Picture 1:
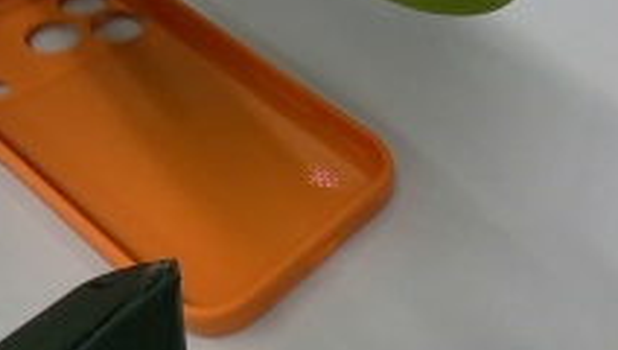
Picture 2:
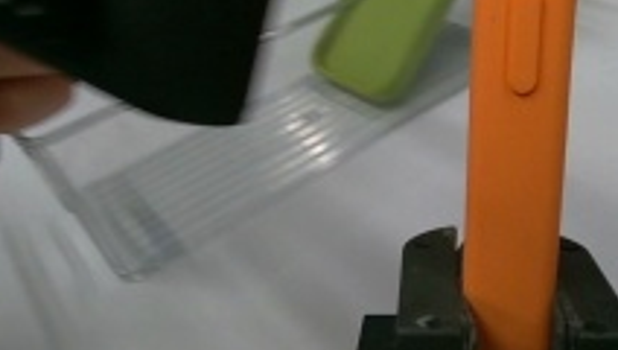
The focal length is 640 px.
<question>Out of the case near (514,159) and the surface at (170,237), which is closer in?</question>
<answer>the case near (514,159)</answer>
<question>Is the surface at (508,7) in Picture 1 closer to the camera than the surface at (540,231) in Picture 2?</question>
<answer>no</answer>
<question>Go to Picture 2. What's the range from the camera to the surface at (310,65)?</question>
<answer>~40.8 centimetres</answer>
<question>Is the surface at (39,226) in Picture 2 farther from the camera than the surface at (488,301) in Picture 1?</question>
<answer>yes</answer>
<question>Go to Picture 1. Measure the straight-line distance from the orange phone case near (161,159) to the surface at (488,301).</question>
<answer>~10.2 centimetres</answer>
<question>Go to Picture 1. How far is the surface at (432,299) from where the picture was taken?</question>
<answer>~16.0 centimetres</answer>
